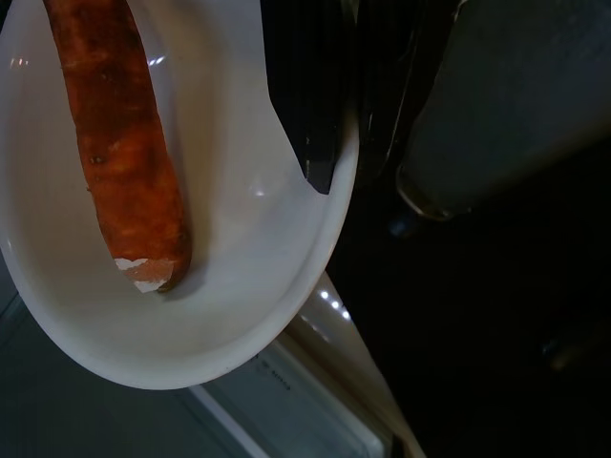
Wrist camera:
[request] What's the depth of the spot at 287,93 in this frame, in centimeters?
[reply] I'd say 6.9 centimeters.
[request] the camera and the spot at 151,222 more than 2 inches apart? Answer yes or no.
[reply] Yes
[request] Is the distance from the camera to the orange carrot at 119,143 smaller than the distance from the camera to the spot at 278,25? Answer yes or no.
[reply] No
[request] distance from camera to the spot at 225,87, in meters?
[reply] Roughly 0.142 meters.
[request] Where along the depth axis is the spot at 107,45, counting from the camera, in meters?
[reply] It's about 0.121 meters away.
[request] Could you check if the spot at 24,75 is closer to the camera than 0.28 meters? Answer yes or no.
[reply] Yes
